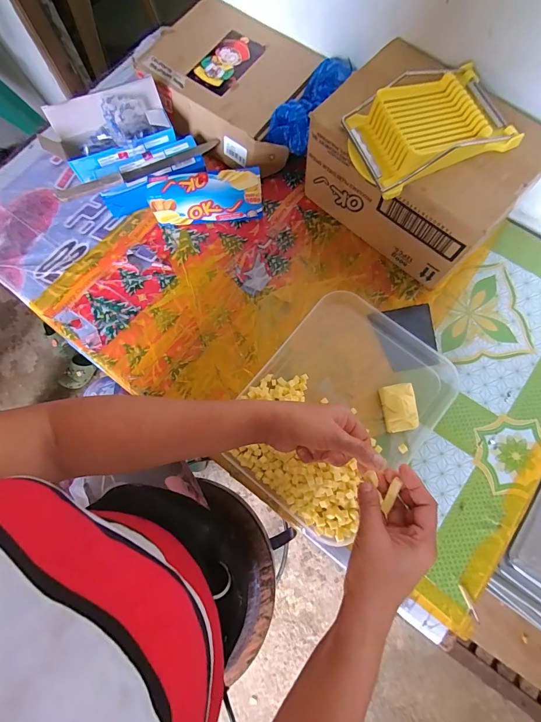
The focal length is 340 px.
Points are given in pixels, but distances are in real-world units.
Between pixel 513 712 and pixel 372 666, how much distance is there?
48.68 inches

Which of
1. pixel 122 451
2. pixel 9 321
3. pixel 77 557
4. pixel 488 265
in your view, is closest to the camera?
pixel 77 557

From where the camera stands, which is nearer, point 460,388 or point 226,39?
point 460,388

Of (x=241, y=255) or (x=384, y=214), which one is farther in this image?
(x=241, y=255)

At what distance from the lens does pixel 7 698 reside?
15.8cm

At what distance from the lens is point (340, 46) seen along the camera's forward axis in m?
0.563

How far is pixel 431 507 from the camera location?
32.4cm

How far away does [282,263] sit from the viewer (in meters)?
0.565

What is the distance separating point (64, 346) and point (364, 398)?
1.202m

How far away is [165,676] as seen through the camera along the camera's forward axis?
20.4cm

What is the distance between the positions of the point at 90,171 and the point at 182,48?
0.917 ft

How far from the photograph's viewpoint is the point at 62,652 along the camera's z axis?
18.4cm

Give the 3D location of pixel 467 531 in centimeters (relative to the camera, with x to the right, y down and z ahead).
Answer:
(26.2, 22.6, 45.2)

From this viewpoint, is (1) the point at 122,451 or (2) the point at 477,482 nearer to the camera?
(1) the point at 122,451

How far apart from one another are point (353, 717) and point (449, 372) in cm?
41.1

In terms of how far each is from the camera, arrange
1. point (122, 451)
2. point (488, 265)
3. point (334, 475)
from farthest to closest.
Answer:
point (488, 265) → point (334, 475) → point (122, 451)

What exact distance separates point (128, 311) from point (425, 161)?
18.15 inches

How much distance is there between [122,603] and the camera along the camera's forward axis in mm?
224

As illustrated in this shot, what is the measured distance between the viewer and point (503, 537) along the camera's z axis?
17.66 inches

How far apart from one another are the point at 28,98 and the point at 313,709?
7.544 ft

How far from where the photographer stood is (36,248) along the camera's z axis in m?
0.571

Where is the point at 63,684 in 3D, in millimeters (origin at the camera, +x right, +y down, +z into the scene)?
(-104, 163, 172)

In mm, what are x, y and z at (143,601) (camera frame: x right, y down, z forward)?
(-87, 164, 233)
